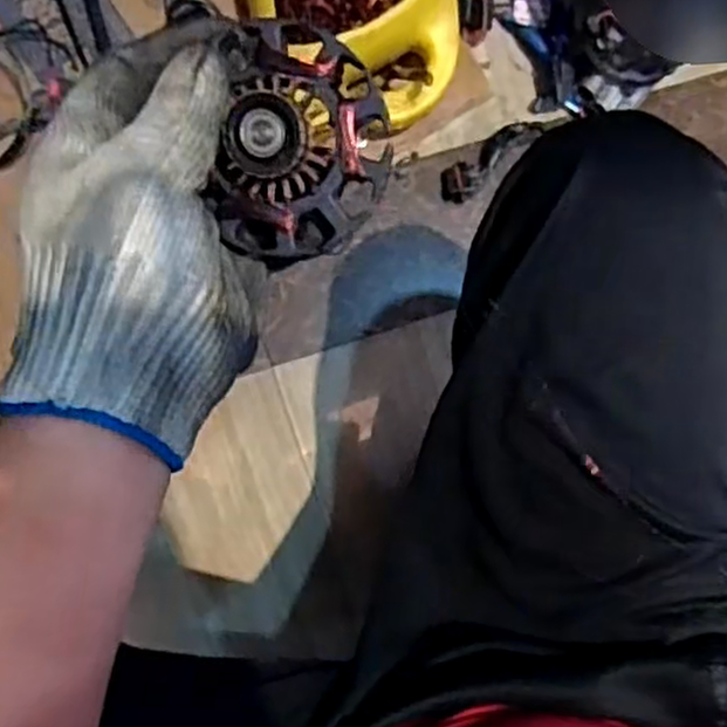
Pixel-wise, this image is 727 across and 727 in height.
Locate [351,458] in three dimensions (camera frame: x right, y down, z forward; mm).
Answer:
(-9, 97, 812)

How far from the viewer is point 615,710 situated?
40.5 cm

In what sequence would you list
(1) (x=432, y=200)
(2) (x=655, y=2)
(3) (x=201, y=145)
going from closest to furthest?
1. (3) (x=201, y=145)
2. (2) (x=655, y=2)
3. (1) (x=432, y=200)

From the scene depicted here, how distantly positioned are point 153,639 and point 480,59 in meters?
0.652

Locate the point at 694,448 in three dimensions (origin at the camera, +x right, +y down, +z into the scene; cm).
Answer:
(17.5, 4.6, 41.4)

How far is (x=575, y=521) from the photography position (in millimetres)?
433

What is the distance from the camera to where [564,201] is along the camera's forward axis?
1.386 feet

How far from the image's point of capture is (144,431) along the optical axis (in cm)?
26.5

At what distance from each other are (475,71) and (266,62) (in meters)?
0.591

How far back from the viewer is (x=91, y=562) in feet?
0.884

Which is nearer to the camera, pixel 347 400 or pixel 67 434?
pixel 67 434

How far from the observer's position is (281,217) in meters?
0.306

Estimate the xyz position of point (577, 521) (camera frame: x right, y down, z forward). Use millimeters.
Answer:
(118, 87, 432)

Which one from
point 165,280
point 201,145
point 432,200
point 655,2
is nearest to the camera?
point 165,280

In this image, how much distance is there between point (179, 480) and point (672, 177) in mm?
543

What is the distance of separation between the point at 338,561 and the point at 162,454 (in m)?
0.553

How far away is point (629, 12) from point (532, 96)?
0.141 meters

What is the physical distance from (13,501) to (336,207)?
0.478 ft

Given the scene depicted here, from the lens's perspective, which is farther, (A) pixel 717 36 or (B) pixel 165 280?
(A) pixel 717 36

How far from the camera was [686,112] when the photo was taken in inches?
33.82

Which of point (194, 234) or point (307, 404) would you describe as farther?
point (307, 404)

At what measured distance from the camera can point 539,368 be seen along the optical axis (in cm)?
42.7

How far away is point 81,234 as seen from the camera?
25.4cm
